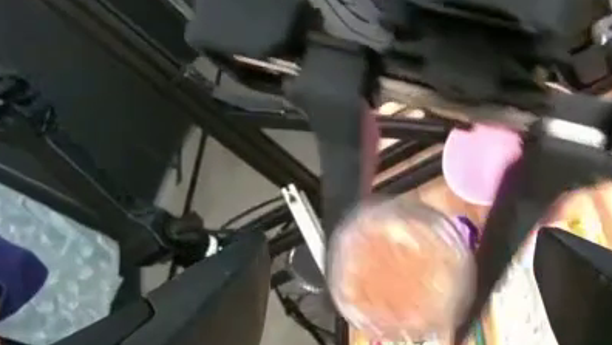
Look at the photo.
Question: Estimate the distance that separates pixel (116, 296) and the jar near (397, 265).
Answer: I get 262 centimetres.

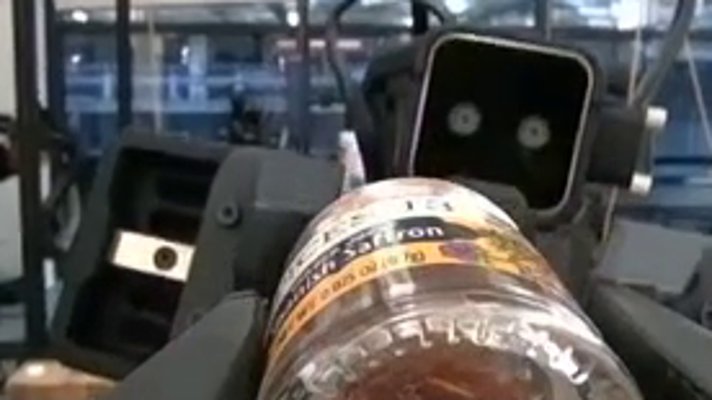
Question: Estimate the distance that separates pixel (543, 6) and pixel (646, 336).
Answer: I get 477 centimetres.

